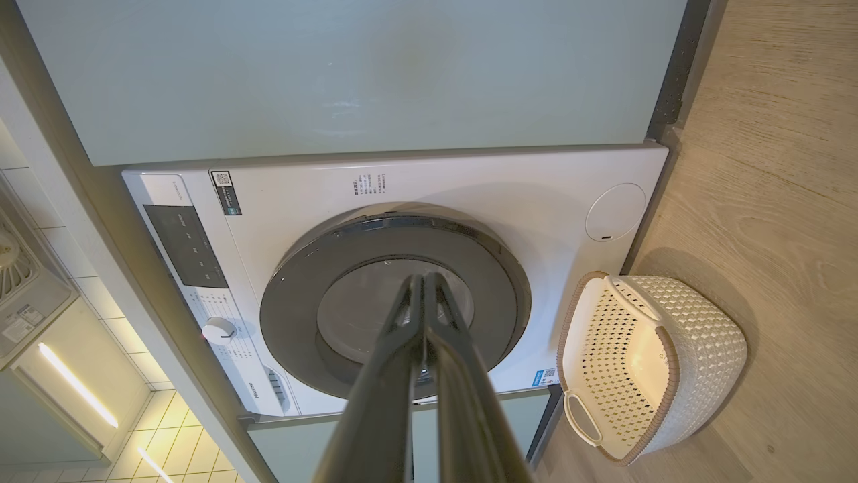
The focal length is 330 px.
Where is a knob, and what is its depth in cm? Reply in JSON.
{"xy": [218, 329], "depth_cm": 57.9}
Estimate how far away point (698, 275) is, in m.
0.520
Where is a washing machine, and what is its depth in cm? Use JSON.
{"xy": [293, 237], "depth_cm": 51.2}
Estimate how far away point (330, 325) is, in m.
0.639
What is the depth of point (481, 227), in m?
0.544
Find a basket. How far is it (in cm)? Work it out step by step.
Pixel: (639, 393)
Edge pixels: (580, 436), (691, 288)
Apparent size = sqrt((691 - 580)^2 + (436 - 288)^2) = 185 px
Physical size: about 32.3 cm
Depth = focal length * physical size / apparent size = 330 * 32.3 / 185 = 57.6 cm
